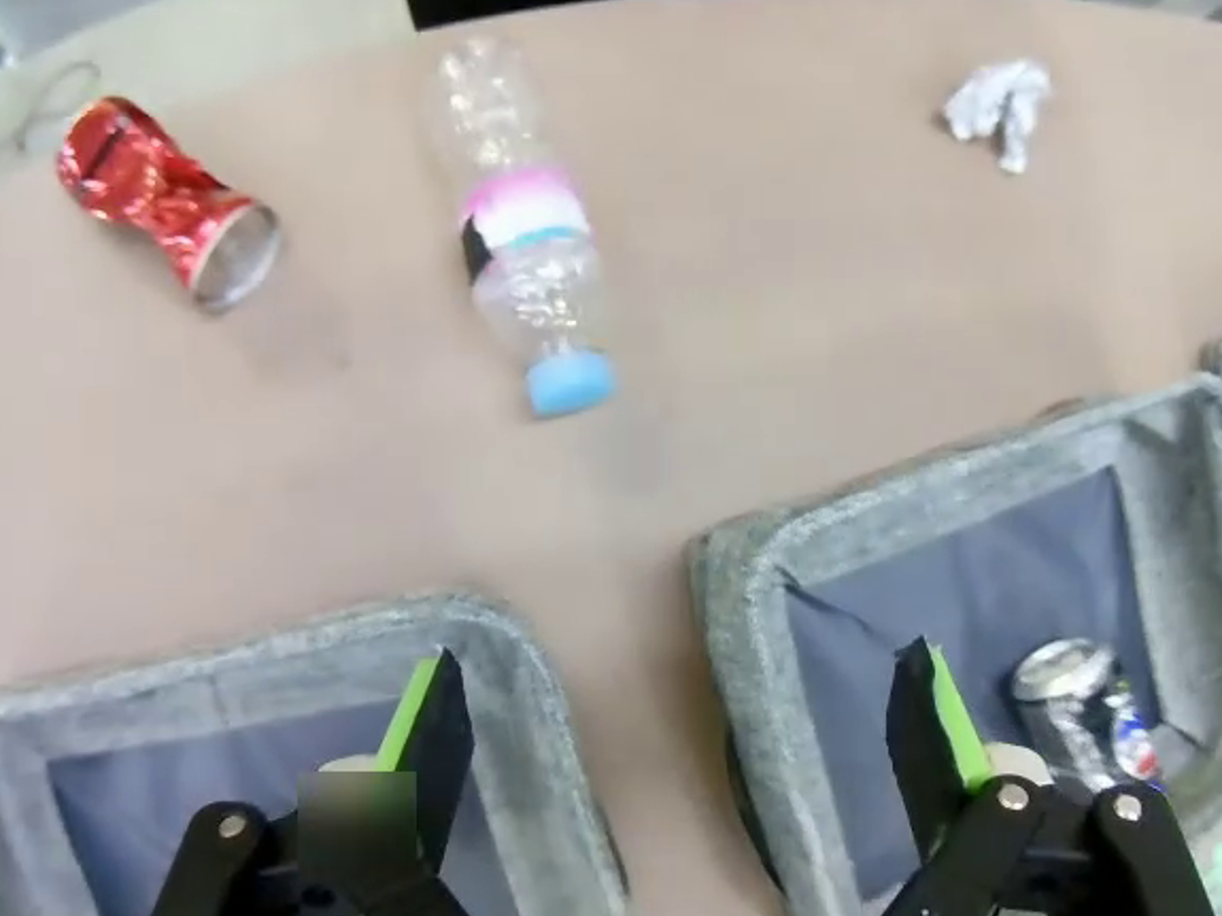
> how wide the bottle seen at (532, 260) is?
It measures about 4.9 centimetres.
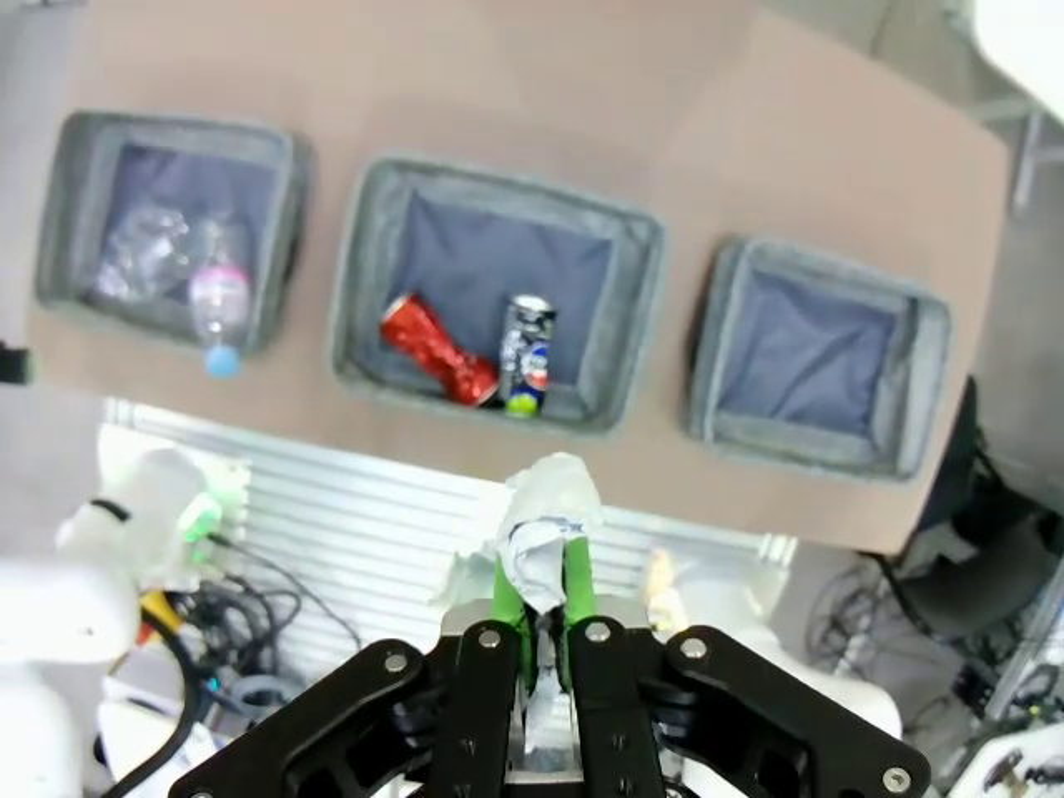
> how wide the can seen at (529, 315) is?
It measures about 4.5 centimetres.
